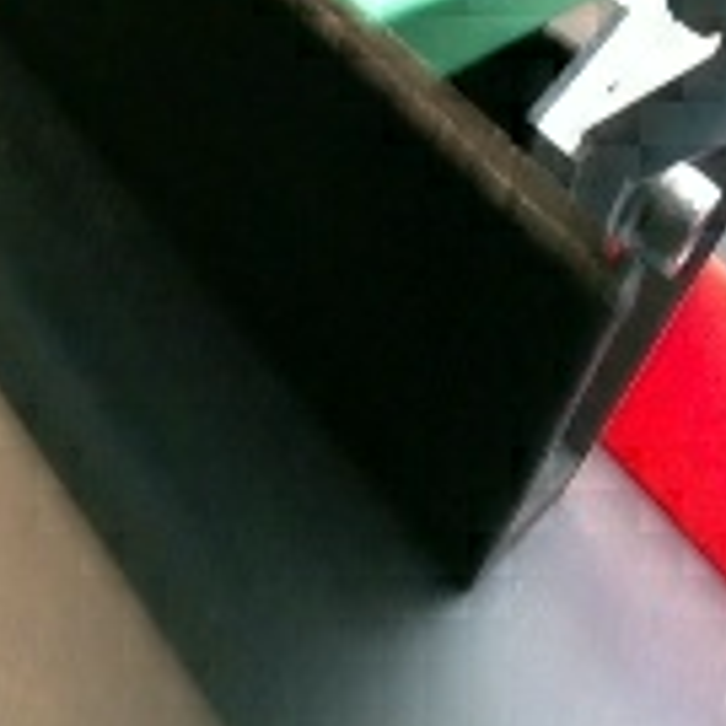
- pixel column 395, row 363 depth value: 10.0 cm
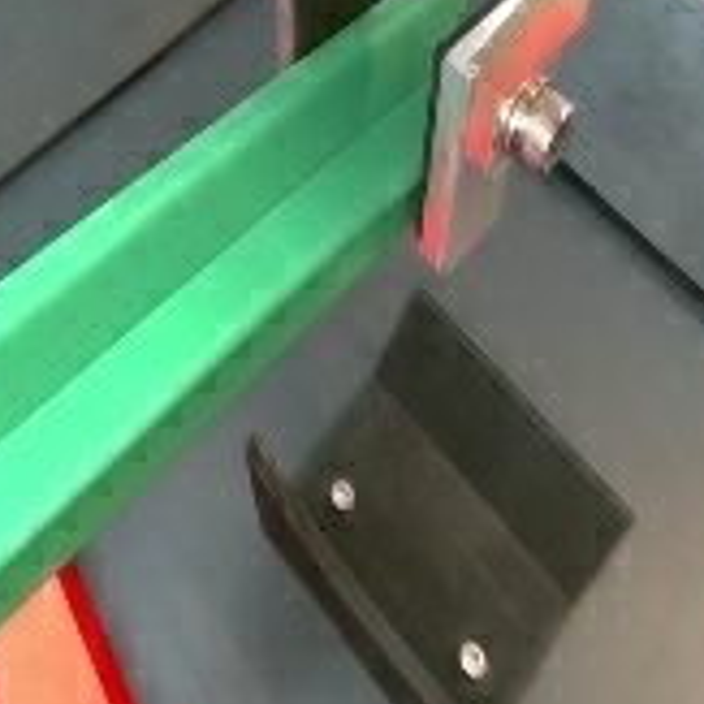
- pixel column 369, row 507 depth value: 31.1 cm
